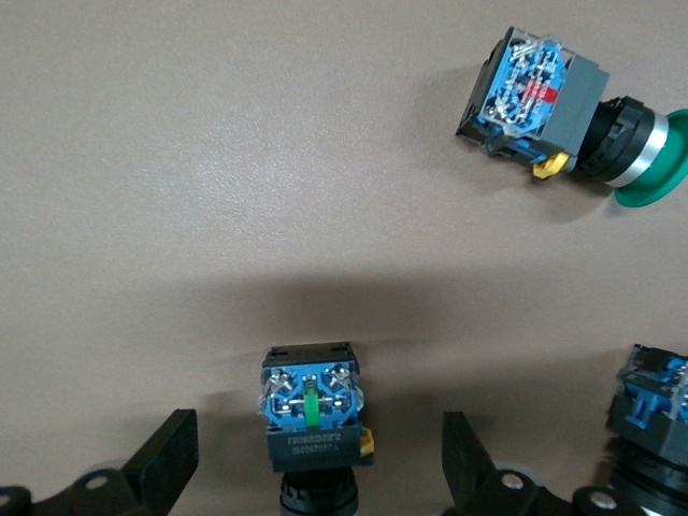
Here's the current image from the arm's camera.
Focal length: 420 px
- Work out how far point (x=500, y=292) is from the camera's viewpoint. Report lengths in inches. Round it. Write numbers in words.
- Seven inches.
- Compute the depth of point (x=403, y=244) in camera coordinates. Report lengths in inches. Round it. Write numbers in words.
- Seven inches.
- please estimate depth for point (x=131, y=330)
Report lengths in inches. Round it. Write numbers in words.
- Seven inches.
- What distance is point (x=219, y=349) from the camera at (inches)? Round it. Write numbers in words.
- Seven inches.
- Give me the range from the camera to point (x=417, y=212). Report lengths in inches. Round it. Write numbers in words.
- Seven inches.
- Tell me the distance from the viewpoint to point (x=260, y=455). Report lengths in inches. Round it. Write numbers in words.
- Seven inches.
